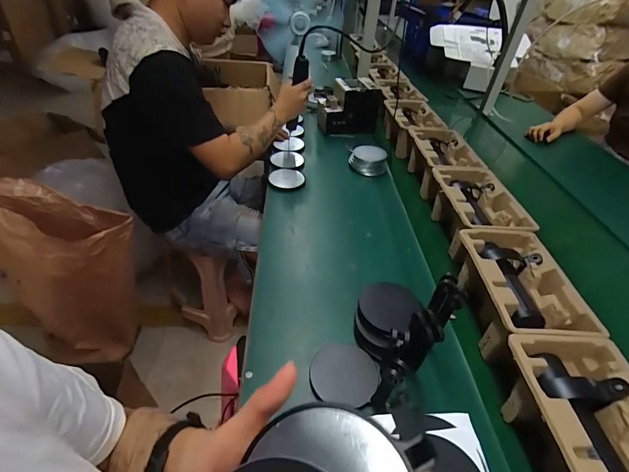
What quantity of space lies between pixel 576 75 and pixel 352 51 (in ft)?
4.08

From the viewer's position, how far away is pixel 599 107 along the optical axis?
123.4 centimetres

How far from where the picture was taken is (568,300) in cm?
50.9

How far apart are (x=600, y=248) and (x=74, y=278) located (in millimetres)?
1650

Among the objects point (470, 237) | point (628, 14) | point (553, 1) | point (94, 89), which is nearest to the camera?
point (470, 237)

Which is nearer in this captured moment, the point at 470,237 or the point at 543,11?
the point at 470,237

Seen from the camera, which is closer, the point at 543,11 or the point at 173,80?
the point at 173,80

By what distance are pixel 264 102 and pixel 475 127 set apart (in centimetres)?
89.4

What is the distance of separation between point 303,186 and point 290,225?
14.2 cm

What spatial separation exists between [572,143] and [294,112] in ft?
3.13

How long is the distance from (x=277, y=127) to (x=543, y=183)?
1.14 metres

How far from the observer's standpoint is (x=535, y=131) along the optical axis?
3.770 feet

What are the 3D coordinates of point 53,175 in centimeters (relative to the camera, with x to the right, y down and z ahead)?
(-96.3, -22.2, 120.7)

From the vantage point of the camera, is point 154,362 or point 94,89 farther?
point 154,362

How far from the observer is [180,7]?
825 millimetres

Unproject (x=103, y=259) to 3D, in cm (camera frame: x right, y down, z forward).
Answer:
(-53.8, 6.0, 83.4)

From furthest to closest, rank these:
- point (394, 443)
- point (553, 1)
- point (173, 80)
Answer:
1. point (553, 1)
2. point (173, 80)
3. point (394, 443)

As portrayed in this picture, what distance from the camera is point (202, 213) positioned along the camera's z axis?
947 mm

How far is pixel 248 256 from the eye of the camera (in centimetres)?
99.2

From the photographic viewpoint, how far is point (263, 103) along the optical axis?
123.5cm

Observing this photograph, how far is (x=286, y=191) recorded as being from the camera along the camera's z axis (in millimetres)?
829

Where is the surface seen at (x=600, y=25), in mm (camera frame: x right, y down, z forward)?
(1493, -1098, 1711)

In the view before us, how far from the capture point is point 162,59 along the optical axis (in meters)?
0.69
